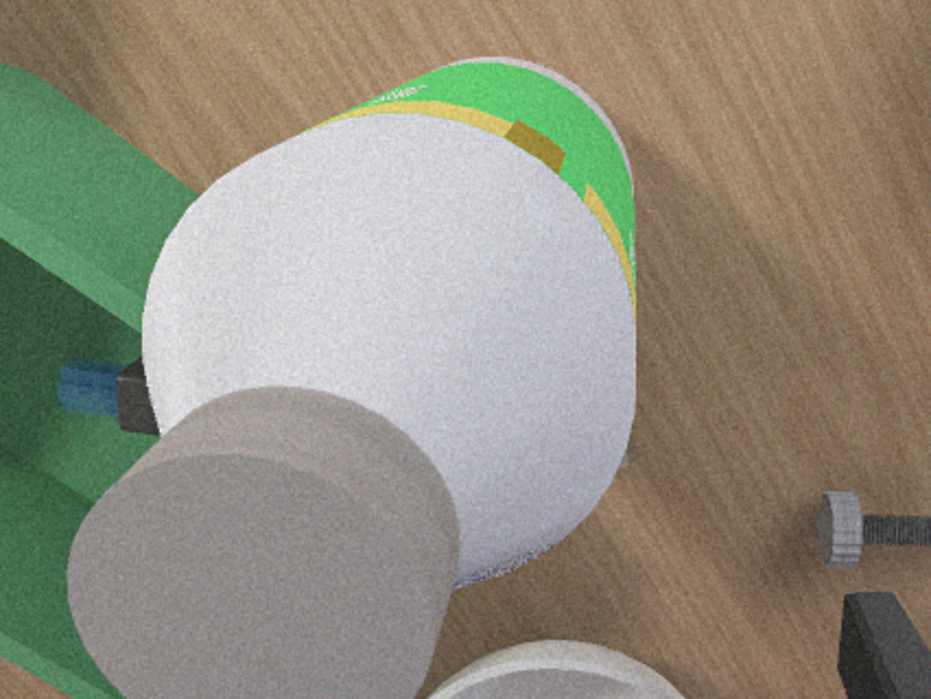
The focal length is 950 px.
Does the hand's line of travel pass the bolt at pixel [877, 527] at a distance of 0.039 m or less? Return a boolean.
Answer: False
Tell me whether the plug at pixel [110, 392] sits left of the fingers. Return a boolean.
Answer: True
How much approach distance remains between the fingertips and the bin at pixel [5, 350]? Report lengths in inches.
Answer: Around 3.1 in.
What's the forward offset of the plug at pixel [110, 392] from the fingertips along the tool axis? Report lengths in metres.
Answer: Around 0.067 m.
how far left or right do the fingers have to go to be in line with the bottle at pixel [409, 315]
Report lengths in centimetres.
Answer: Left by 2.1 cm.
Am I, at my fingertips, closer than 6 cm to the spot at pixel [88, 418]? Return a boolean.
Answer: False
